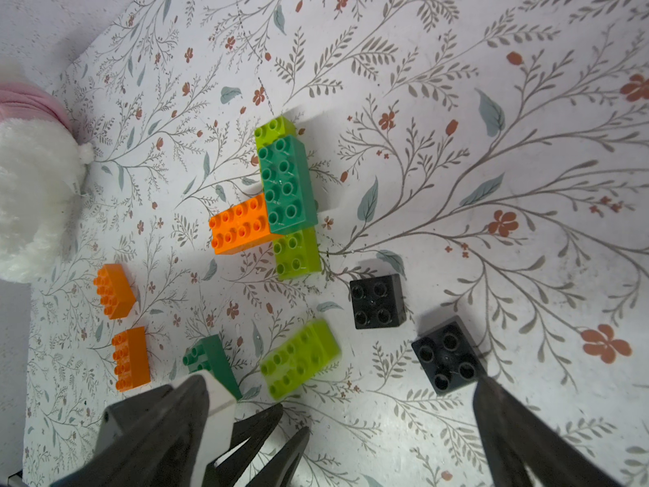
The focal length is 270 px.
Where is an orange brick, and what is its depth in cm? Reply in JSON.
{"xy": [240, 225], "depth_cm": 22.3}
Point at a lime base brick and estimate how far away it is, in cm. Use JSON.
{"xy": [308, 350], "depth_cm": 20.9}
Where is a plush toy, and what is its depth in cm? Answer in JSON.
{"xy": [21, 188], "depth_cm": 35.1}
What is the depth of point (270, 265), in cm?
25.6
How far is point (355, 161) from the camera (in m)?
0.221
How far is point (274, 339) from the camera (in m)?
0.249
